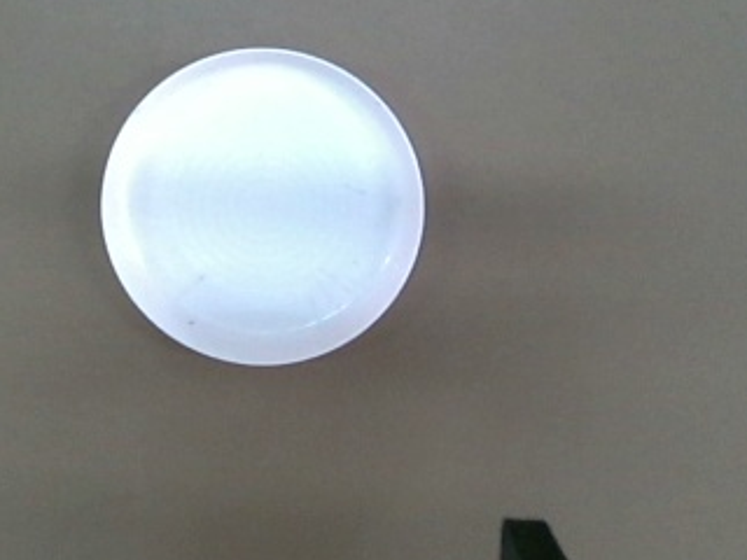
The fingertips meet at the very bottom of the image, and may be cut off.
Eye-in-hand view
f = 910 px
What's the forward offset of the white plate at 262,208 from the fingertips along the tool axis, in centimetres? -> 37.6
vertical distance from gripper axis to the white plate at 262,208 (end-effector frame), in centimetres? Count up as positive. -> 1.8
